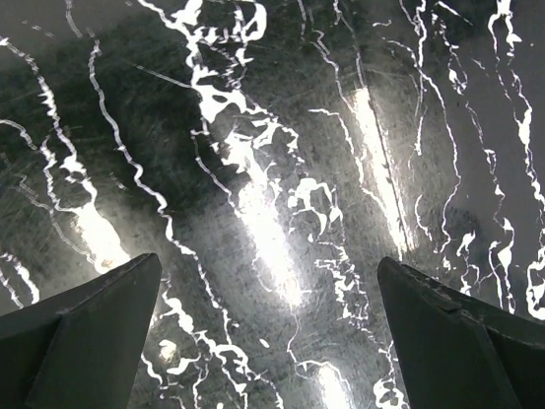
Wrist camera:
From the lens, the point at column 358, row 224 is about 28.2 centimetres away.
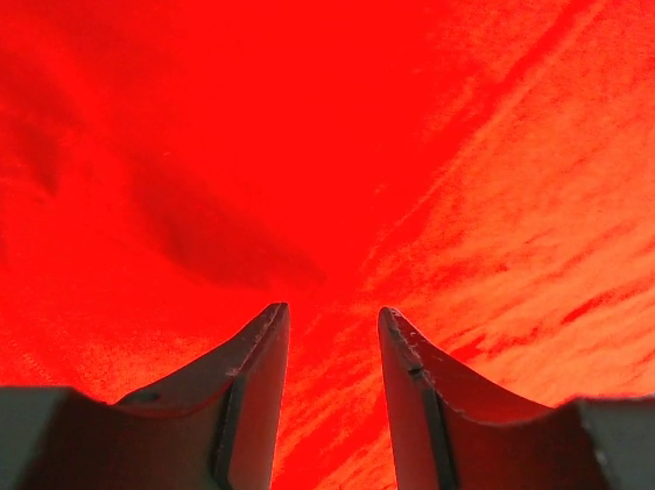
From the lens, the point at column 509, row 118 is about 15.2 centimetres away.
